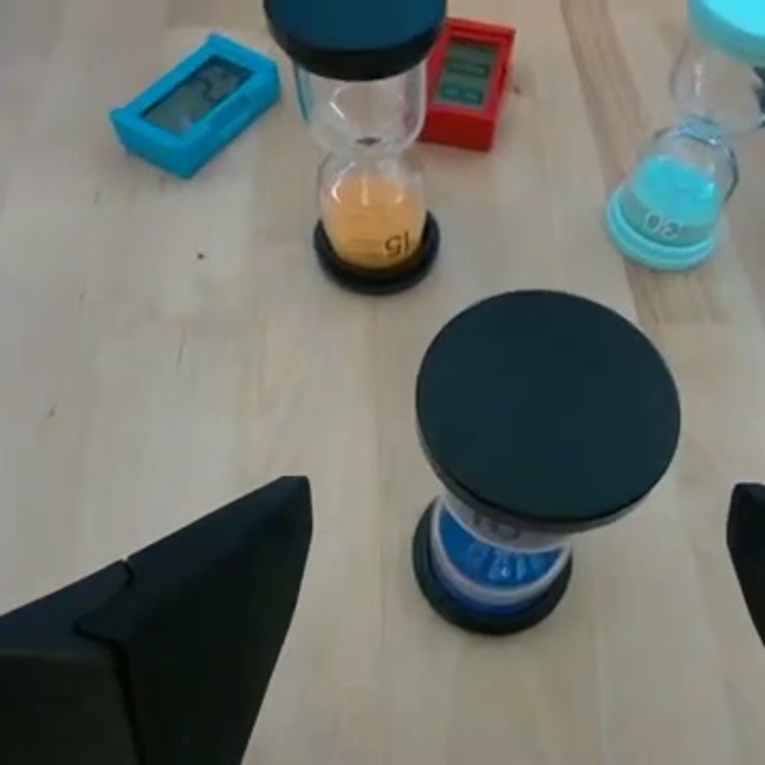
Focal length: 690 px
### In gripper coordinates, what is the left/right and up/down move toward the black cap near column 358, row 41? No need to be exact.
0.03 m to the left / 0.08 m up

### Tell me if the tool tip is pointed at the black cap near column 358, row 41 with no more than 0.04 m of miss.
No

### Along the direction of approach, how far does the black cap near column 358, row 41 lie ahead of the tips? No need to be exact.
About 0.09 m

